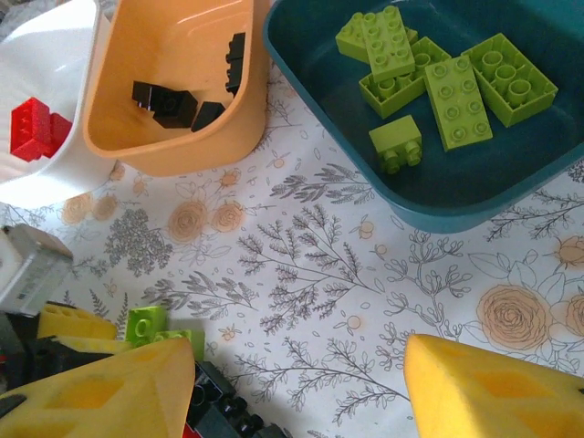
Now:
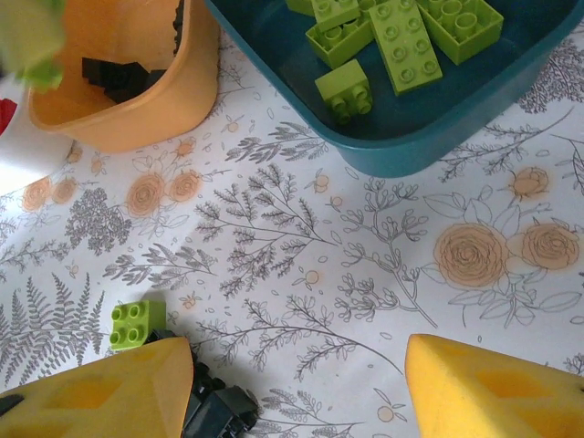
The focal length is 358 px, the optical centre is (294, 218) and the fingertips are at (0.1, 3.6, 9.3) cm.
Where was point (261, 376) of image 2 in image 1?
[299, 416]
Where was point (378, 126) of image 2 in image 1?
[426, 181]
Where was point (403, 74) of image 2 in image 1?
[455, 133]
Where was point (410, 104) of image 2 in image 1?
[459, 161]
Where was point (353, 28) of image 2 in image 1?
[407, 82]
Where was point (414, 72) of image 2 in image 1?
[466, 132]
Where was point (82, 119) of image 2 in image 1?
[138, 148]
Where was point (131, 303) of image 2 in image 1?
[172, 330]
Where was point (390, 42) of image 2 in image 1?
[444, 101]
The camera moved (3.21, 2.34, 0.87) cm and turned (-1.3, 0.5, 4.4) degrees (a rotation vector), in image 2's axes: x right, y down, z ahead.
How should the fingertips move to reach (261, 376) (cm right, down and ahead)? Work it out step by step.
Match in image 1: (299, 416)
Lens distortion: small
Without the rotation = (299, 416) rotated by (1.3, -0.5, -4.4) degrees = (311, 405)
Shift in x = 311 - 261 = 50 px
Pixels from centre = 311 - 294 = 17 px
Depth = (focal length * move right - pixels from centre * move ahead) / shift = (358 * 3.21 - 17 * 0.87) / 50 = (1149.18 - 14.79) / 50 = 1134.39 / 50 = 22.7 cm
Right of the camera = (x - centre x) * depth / focal length = (261 - 294) * 22.7 / 358 = -2.1 cm
Down from the camera = (y - centre y) * depth / focal length = (376 - 218) * 22.7 / 358 = 10.0 cm
Offset = (right, down, depth) - fingertips = (-2.1, 10.0, 22.7) - (0.1, 3.6, 9.3) = (-2.2, 6.4, 13.4) cm
If I closed now, would that point be between the fingertips? no
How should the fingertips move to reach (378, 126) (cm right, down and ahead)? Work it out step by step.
Match in image 1: (426, 181)
Lens distortion: small
Without the rotation = (426, 181) rotated by (1.3, -0.5, -4.4) degrees = (419, 163)
Shift in x = 419 - 378 = 41 px
Pixels from centre = 419 - 294 = 125 px
Depth = (focal length * move right - pixels from centre * move ahead) / shift = (358 * 3.21 - 125 * 0.87) / 41 = (1149.18 - 108.75) / 41 = 1040.43 / 41 = 25.4 cm
Right of the camera = (x - centre x) * depth / focal length = (378 - 294) * 25.4 / 358 = 6.0 cm
Down from the camera = (y - centre y) * depth / focal length = (126 - 218) * 25.4 / 358 = -6.5 cm
Offset = (right, down, depth) - fingertips = (6.0, -6.5, 25.4) - (0.1, 3.6, 9.3) = (5.9, -10.1, 16.1) cm
If I closed now, would that point be between the fingertips? no
